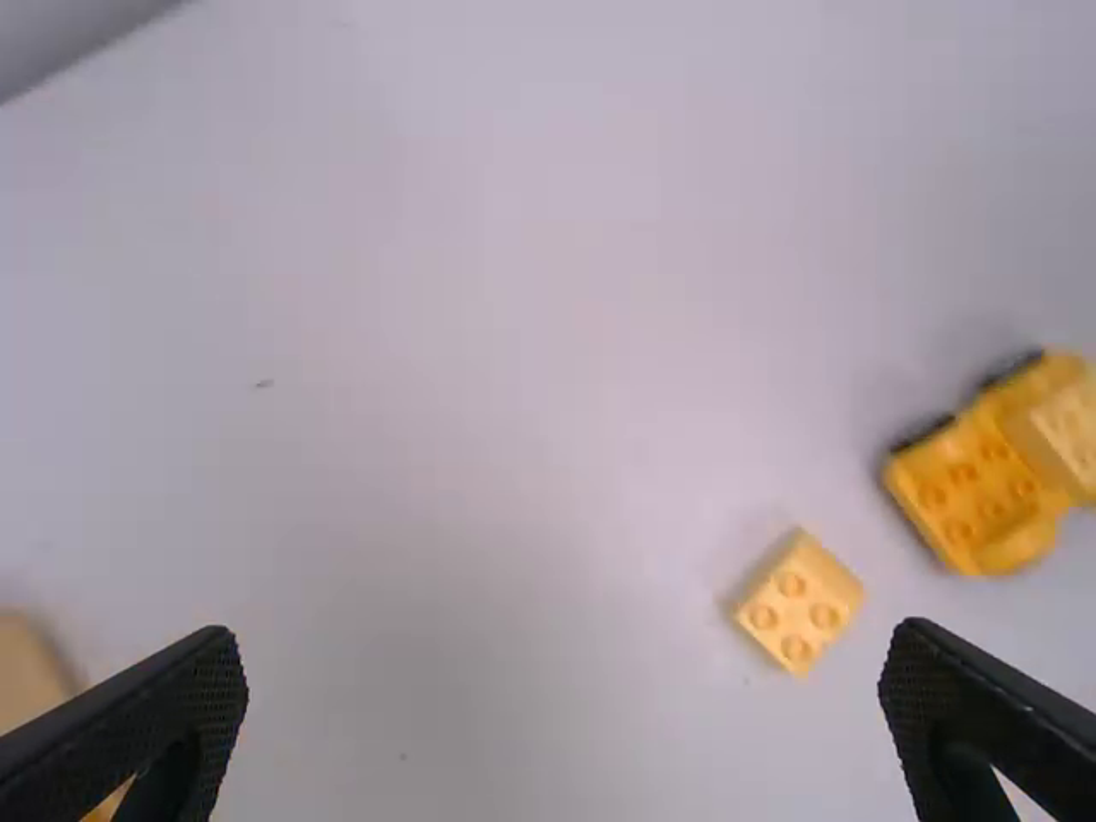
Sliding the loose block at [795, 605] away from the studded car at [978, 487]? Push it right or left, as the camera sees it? left
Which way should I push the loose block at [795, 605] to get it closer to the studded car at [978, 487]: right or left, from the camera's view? right
